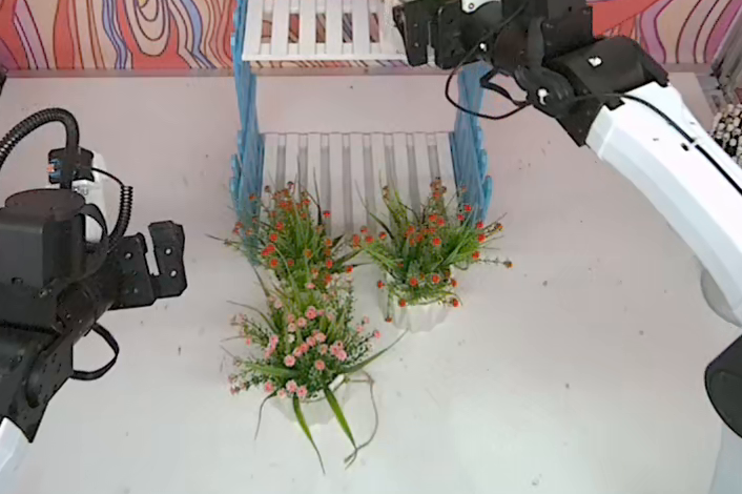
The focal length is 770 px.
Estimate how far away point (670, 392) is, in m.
0.908
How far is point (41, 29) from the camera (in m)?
1.201
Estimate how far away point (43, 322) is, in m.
0.544
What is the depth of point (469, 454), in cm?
86.1
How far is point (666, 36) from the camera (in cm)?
122.8
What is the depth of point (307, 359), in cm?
76.1
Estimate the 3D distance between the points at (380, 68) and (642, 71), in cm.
68.3
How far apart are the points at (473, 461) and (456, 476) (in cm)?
2.6
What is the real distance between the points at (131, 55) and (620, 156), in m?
0.869
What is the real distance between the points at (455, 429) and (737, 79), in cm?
77.8
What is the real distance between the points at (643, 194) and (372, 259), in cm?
36.0
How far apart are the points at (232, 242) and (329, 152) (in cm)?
25.6
